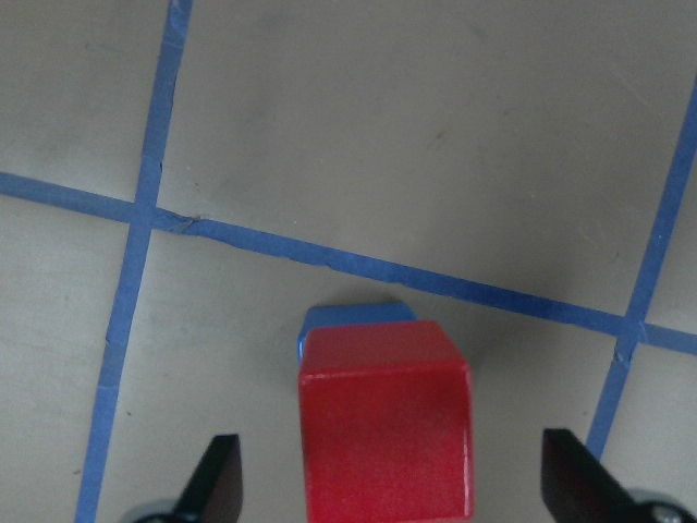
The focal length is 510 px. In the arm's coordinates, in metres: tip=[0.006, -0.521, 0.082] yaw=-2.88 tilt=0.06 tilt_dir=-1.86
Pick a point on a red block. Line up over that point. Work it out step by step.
Red block: pixel (386, 422)
Spot straight below the gripper: (387, 443)
Gap right in the image ≈ -0.002 m
Gap up in the image ≈ 0.014 m
Image right, in the arm's axes = (cos(yaw), sin(yaw)) = (cos(-2.88), sin(-2.88)) = (-0.966, -0.259)
Image up, in the arm's axes = (-sin(yaw), cos(yaw)) = (0.259, -0.966)
Move = gap right × image right + gap up × image up = -0.002 × (-0.966, -0.259) + 0.014 × (0.259, -0.966) = (0.006, -0.013) m
New position = tip + move = (0.006, -0.521) + (0.006, -0.013) = (0.012, -0.534) m
Length of the move = √(0.006² + (-0.013)²) = 0.014 m
Lined up before moving (within 0.02 m)? 0.014 < 0.02, so yes
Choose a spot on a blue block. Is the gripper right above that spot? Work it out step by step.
Blue block: pixel (376, 313)
Spot straight below the gripper: (387, 443)
Gap right in the image ≈ 0.001 m
Gap up in the image ≈ 0.032 m
Image right, in the arm's axes = (cos(yaw), sin(yaw)) = (cos(-2.88), sin(-2.88)) = (-0.966, -0.259)
Image up, in the arm's axes = (-sin(yaw), cos(yaw)) = (0.259, -0.966)
Move = gap right × image right + gap up × image up = 0.001 × (-0.966, -0.259) + 0.032 × (0.259, -0.966) = (0.007, -0.031) m
New position = tip + move = (0.006, -0.521) + (0.007, -0.031) = (0.013, -0.552) m
Length of the move = √(0.007² + (-0.031)²) = 0.032 m
Lined up (within 0.02 m)? 0.032 ≥ 0.02, so no
